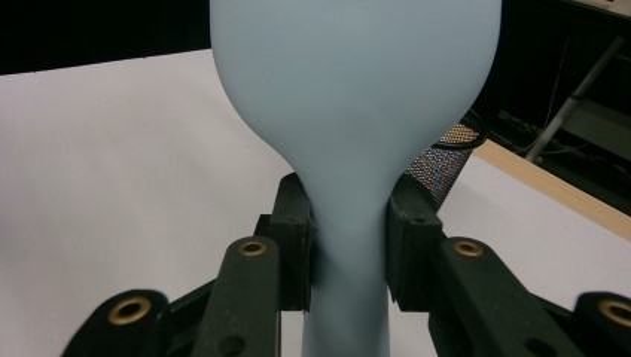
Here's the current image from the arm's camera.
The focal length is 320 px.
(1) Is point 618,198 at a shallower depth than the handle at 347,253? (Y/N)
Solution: N
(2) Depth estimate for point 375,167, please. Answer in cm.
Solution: 8 cm
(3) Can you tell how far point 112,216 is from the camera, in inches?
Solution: 10 in
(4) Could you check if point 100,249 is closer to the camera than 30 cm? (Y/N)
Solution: Y
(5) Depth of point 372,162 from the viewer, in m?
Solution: 0.08 m
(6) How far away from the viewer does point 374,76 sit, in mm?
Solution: 73 mm
